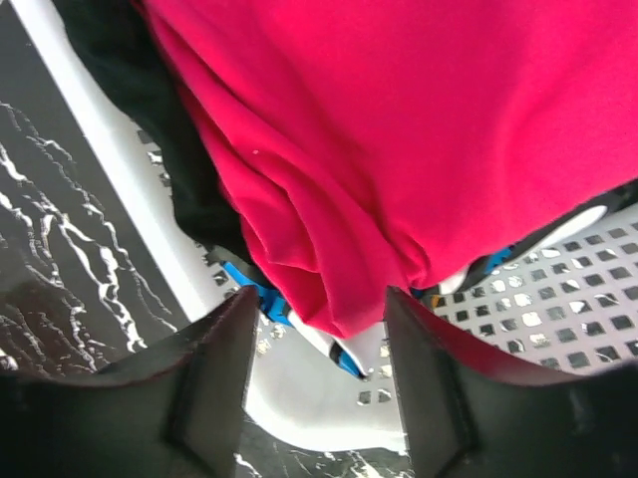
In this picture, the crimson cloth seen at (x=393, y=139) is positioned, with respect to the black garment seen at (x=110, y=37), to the right.
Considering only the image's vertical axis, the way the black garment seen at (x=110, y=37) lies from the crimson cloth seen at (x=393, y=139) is up.
